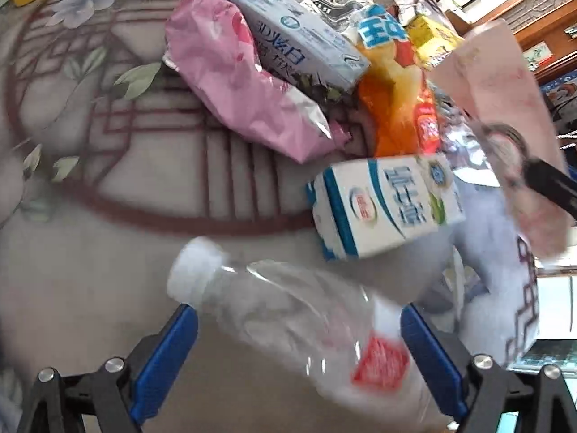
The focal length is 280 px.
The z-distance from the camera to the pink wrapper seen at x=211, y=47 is 12.8 cm.
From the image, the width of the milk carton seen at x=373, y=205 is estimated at 5.3 cm.
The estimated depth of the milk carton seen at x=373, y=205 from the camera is 15.0 cm.
